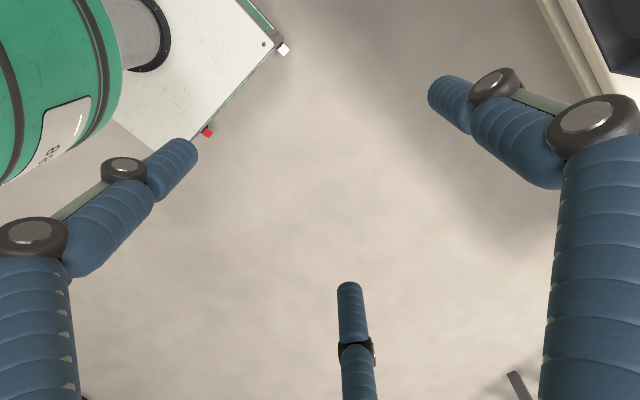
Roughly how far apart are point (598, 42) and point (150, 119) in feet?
3.216

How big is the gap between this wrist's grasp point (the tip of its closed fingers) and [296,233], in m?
1.355

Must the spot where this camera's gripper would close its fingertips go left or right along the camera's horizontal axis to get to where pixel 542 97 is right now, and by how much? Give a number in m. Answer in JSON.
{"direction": "right", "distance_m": 0.057}

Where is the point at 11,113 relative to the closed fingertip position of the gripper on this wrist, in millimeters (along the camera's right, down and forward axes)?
(-320, -84, 163)

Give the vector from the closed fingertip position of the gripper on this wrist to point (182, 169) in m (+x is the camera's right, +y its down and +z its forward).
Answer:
(-0.062, -0.008, -0.028)

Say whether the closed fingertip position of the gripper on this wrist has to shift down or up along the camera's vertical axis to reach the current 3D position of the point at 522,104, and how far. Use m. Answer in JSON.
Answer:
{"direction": "up", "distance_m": 0.021}

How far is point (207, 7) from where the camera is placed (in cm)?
78.0

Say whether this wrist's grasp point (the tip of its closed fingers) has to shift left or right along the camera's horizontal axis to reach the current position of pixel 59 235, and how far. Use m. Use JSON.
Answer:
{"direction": "left", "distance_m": 0.069}

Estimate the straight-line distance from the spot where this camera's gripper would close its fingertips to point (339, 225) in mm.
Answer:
1325

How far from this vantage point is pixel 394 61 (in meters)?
1.133

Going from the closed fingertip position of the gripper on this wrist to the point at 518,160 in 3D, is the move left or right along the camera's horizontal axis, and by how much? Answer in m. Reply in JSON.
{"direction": "right", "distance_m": 0.045}

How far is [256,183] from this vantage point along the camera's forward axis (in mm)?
1378

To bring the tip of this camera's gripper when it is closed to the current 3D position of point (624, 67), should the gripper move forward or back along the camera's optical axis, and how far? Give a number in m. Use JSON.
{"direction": "forward", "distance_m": 0.229}

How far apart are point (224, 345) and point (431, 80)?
179.8cm

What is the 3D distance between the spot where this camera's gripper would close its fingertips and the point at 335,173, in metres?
1.191

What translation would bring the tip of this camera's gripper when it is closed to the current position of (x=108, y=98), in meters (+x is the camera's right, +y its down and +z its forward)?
(-0.327, -0.151, 0.325)

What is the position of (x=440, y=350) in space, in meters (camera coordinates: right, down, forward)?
(0.726, 0.907, 1.933)

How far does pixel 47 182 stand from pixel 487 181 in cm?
188.6

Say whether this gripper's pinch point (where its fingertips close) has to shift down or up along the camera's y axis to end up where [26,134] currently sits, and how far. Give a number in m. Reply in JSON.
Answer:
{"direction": "up", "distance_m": 0.069}

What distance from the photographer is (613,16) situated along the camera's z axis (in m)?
0.380
